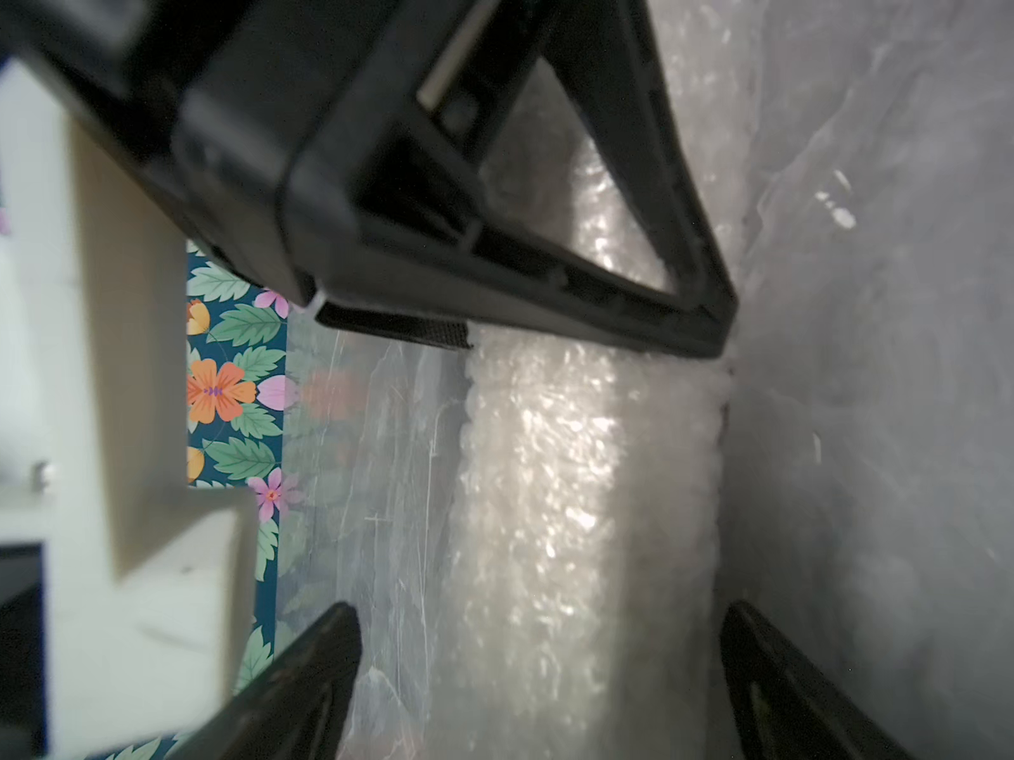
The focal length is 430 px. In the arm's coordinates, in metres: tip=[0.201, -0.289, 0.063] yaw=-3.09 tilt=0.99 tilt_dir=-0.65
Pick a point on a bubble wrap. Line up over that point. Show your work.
Bubble wrap: at (575, 639)
Going straight down, the gripper lands at: (561, 618)
Error right in the picture: about 0.002 m
Error up in the picture: about -0.005 m
Picture right, in the arm's axes = (cos(yaw), sin(yaw)) = (cos(-3.09), sin(-3.09)) = (-0.999, -0.052)
Picture up, in the arm's axes = (-sin(yaw), cos(yaw)) = (0.052, -0.999)
Move = error right * picture right + error up * picture up = 0.002 * (-0.999, -0.052) + (-0.005) * (0.052, -0.999) = (-0.002, 0.005) m
Goal = tip + move = (0.201, -0.289) + (-0.002, 0.005) = (0.199, -0.284) m
Distance to move = sqrt((-0.002)^2 + 0.005^2) = 0.005 m
Lined up before moving (within 0.02 m)? 0.005 < 0.02, so yes
